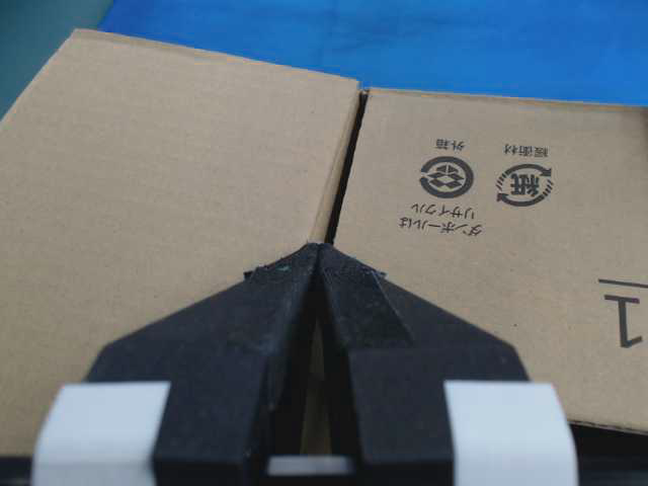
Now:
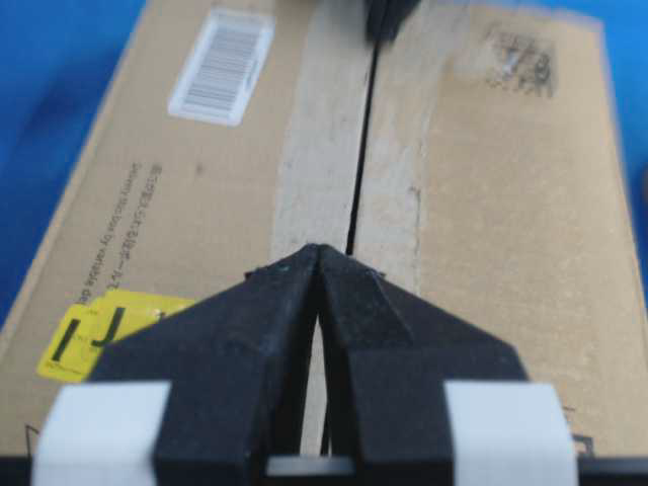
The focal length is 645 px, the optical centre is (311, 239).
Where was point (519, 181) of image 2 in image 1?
out of view
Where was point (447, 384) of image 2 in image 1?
on the gripper
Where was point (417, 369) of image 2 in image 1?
on the gripper
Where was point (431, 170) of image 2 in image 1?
out of view
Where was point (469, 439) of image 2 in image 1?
on the gripper
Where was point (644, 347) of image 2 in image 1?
out of view
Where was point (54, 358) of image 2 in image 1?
out of view
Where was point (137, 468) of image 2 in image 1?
on the gripper
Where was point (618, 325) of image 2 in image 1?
out of view
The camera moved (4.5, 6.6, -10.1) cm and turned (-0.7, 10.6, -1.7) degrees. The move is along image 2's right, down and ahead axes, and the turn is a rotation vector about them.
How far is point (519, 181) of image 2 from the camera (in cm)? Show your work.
Same point in image 1: out of view, so can't triangulate
Depth by eye ≈ 27.8 cm
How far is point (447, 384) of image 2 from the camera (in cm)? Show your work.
Same point in image 1: it moves with the camera, so can't triangulate
Depth by eye ≈ 7.4 cm
